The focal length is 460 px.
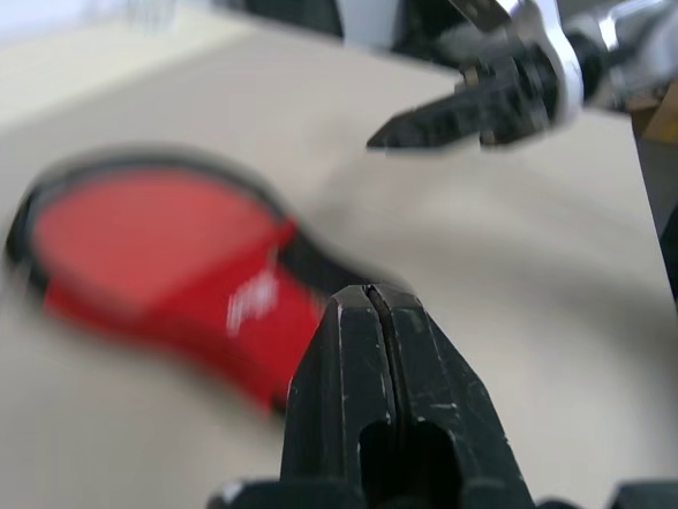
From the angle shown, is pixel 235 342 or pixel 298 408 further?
pixel 235 342

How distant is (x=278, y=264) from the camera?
0.894ft

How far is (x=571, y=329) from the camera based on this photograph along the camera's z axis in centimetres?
29.4

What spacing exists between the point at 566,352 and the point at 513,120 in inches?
5.67

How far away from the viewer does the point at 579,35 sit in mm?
255

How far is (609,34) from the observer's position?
0.25 meters

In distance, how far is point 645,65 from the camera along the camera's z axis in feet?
0.84

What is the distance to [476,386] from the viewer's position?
6.7cm

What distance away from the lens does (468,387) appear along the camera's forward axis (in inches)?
2.60

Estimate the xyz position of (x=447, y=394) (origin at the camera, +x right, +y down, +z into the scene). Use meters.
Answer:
(0.015, 0.020, 0.063)

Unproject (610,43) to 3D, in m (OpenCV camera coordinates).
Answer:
(0.150, -0.117, 0.253)

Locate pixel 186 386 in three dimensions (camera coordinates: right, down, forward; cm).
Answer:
(-7.7, 6.6, 22.5)

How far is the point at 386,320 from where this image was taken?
7.5cm

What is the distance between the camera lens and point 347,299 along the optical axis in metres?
0.08

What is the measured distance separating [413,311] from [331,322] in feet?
0.05

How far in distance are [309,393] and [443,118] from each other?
20.9 cm

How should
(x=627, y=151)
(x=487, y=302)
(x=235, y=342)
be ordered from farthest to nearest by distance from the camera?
(x=627, y=151) → (x=487, y=302) → (x=235, y=342)

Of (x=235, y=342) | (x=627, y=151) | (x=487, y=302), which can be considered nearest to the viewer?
(x=235, y=342)

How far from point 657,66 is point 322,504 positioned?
30.4 cm

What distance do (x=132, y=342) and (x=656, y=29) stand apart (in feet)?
1.09

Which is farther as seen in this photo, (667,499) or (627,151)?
(627,151)

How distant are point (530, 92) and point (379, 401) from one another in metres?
0.23

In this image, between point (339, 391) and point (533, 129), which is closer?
point (339, 391)
